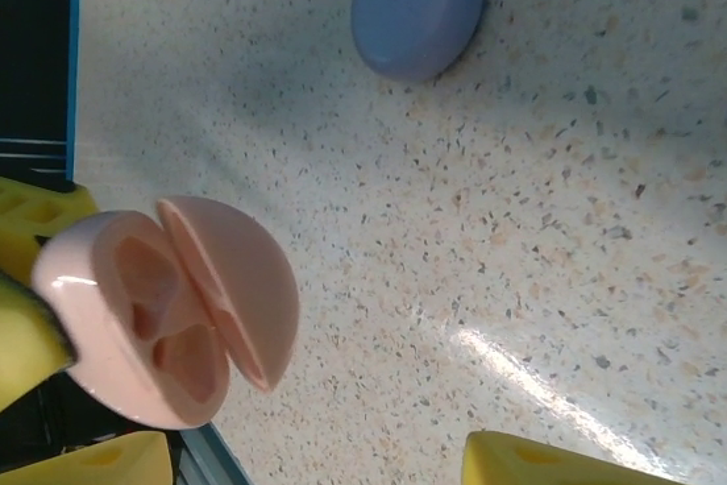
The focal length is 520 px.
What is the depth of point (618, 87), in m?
0.135
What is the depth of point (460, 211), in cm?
17.8
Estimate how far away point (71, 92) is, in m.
0.601
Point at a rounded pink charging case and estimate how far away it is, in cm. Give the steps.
Pixel: (154, 302)
Endpoints: (78, 350), (286, 260)
Apparent size = √((286 - 78)² + (350 - 260)²) = 227 px
Physical size ≈ 4.7 cm
Depth = focal length · physical size / apparent size = 520 · 4.7 / 227 = 10.8 cm
